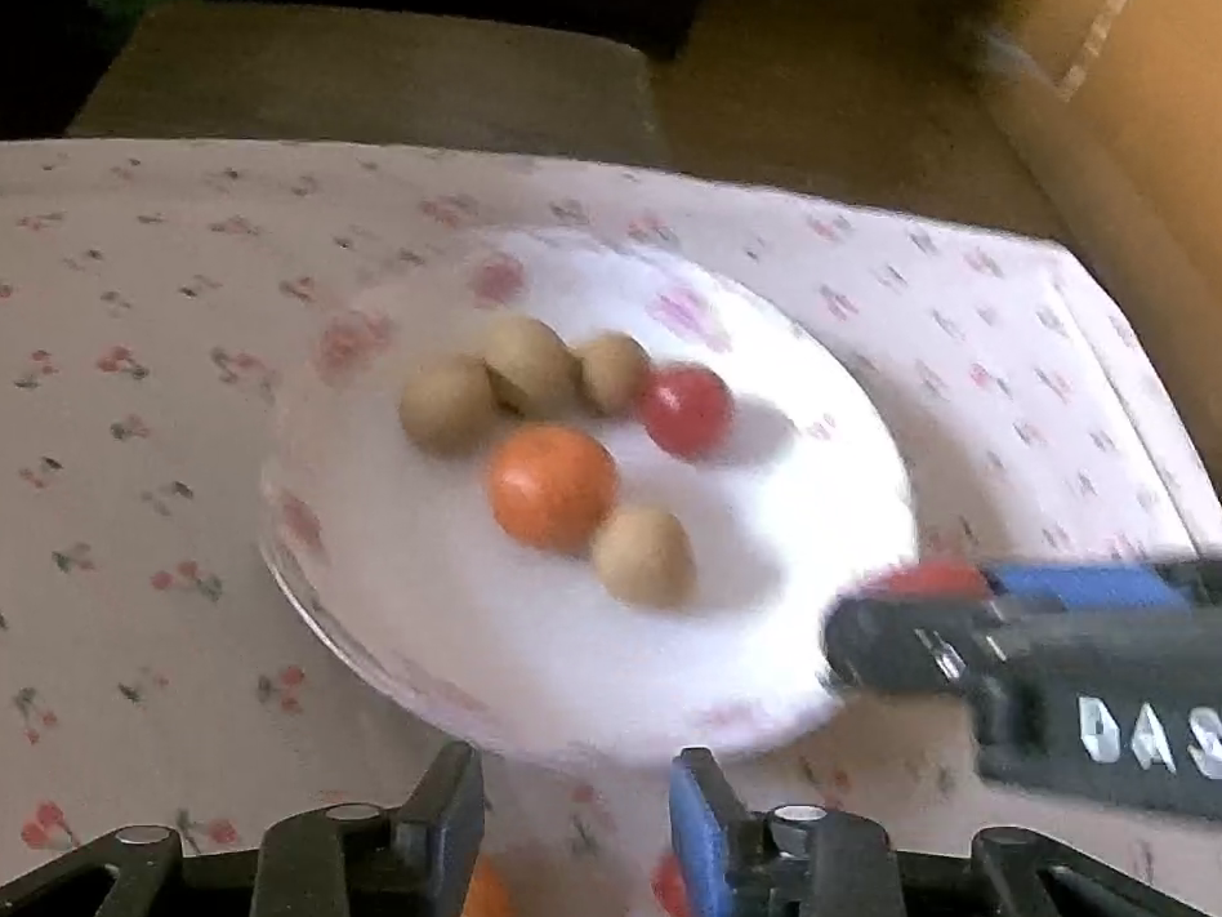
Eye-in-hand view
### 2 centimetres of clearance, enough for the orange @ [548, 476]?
No

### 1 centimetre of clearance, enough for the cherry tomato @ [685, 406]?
No

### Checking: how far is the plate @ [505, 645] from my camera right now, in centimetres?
Its depth is about 24.4 centimetres.

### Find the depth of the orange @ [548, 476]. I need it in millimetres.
Roughly 246 millimetres.

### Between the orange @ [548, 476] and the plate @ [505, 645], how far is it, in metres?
It comes to 0.044 metres.

